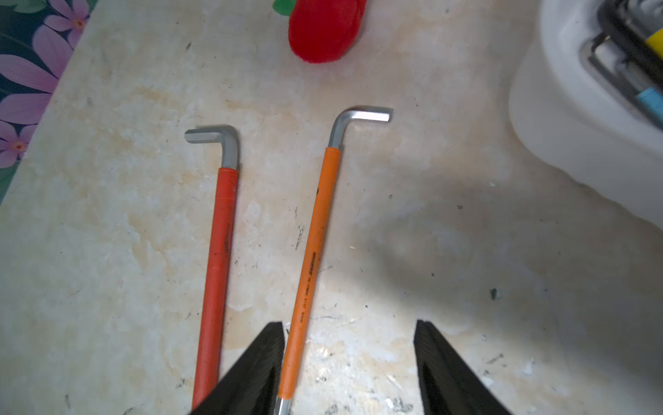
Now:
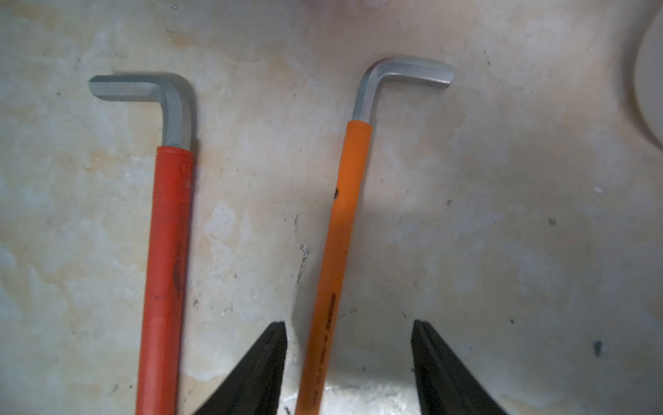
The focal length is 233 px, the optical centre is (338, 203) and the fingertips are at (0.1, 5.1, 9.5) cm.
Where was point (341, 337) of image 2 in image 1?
[321, 284]
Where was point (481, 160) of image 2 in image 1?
[412, 168]
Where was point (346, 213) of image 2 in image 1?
[323, 205]
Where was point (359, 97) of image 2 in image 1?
[333, 132]
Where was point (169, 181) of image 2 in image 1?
[224, 187]
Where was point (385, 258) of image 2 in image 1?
[350, 233]
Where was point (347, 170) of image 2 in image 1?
[324, 178]
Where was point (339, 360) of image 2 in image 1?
[320, 299]
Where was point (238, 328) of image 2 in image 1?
[260, 278]
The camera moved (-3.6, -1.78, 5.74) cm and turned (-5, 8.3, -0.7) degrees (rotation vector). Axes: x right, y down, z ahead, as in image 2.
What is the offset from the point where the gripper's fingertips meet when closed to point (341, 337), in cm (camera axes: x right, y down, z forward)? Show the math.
Match in image 1: (321, 284)
Lens distortion: small
With the camera's turn undone = (321, 284) rotated by (5, -8.3, 0.7) degrees = (286, 263)
Shift in y = 263 − 337 = -74 px
Pixels from centre = 263 − 203 = 60 px
Depth = (focal length × move down − pixels from centre × move ahead) / shift = (233 × (-1.78) − 60 × 5.74) / (-74) = (-414.74 − 344.4) / (-74) = -759.14 / (-74) = 10.3 cm
Right of the camera ≈ 0.1 cm
Down from the camera ≈ 5.5 cm
Offset = (right, down, depth) − fingertips = (0.1, 5.5, 10.3) − (0.1, 5.1, 9.5) = (0.0, 0.4, 0.8) cm
Would the fingertips close on that exact spot? yes
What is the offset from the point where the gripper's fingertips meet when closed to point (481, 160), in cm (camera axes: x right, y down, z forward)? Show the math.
Match in image 1: (412, 168)
Lens distortion: small
With the camera's turn undone = (412, 168) rotated by (5, -8.3, 0.7) degrees = (378, 149)
Shift in x = 378 − 481 = -103 px
Pixels from centre = 378 − 338 = 40 px
Depth = (focal length × move right − pixels from centre × move ahead) / shift = (233 × (-3.6) − 40 × 5.74) / (-103) = (-838.8 − 229.6) / (-103) = -1068.4 / (-103) = 10.4 cm
Right of the camera = (x − centre x) × depth / focal length = (481 − 338) × 10.4 / 233 = 6.4 cm
Down from the camera = (y − centre y) × depth / focal length = (160 − 203) × 10.4 / 233 = -1.9 cm
Offset = (right, down, depth) − fingertips = (6.4, -1.9, 10.4) − (0.1, 5.1, 9.5) = (6.3, -7.0, 0.9) cm
Would the fingertips close on that exact spot? no
